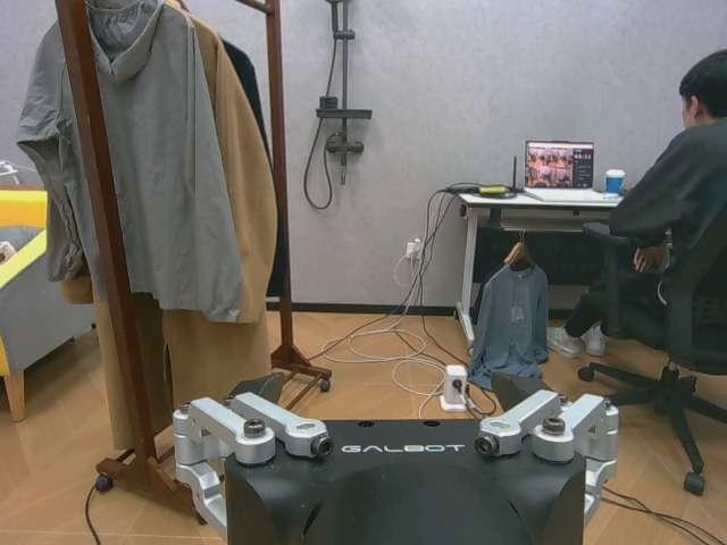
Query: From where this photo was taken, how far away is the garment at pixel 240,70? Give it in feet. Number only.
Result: 3.5
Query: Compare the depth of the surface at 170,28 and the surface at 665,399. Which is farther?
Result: surface at 665,399
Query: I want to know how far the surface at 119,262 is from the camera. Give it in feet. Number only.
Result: 3.2
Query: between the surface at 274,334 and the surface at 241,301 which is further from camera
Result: surface at 274,334
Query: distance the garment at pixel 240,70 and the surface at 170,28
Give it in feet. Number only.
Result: 0.7
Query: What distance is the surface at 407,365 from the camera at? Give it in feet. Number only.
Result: 6.6
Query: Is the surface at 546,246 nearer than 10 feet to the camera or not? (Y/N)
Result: Y
